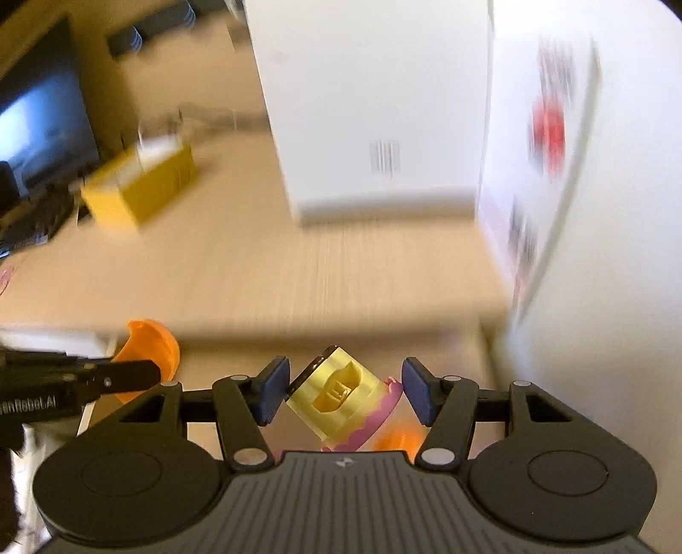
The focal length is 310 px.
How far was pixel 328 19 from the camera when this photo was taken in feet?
0.61

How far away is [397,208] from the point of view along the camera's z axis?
32.7 cm

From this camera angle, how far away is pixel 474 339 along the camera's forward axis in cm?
26.3

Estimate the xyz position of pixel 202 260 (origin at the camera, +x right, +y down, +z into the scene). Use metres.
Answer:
(-0.166, -0.031, 0.346)

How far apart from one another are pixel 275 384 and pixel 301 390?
1.4cm

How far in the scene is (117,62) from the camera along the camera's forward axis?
0.48m

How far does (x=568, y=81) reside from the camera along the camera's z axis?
112 mm

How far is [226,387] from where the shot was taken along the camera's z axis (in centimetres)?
8.7

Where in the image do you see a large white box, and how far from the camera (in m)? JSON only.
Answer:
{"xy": [362, 107], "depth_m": 0.247}

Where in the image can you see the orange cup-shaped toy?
[151, 345]

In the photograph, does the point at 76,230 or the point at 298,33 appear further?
the point at 76,230

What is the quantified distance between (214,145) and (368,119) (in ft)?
1.68

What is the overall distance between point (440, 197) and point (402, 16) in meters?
0.19

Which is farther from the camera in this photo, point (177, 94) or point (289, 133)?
point (177, 94)

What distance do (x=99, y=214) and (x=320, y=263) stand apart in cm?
46.4

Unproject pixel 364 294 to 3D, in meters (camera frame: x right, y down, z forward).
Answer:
(0.017, 0.006, 0.278)

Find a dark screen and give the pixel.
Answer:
(39, 124)

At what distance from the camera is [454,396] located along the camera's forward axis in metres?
0.08

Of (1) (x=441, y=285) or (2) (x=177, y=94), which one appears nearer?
(1) (x=441, y=285)

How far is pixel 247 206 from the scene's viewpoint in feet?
1.35
